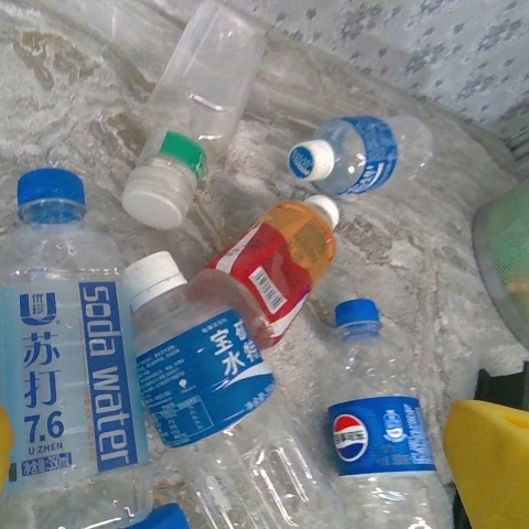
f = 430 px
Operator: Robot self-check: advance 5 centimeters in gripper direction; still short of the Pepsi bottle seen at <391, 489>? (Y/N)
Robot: Y.
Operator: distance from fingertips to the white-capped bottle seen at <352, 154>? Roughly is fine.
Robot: 29 centimeters.
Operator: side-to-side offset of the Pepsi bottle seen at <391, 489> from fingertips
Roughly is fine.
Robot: Right 9 centimeters.
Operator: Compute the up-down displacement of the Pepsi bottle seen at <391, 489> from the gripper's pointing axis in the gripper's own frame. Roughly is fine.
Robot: Down 15 centimeters.
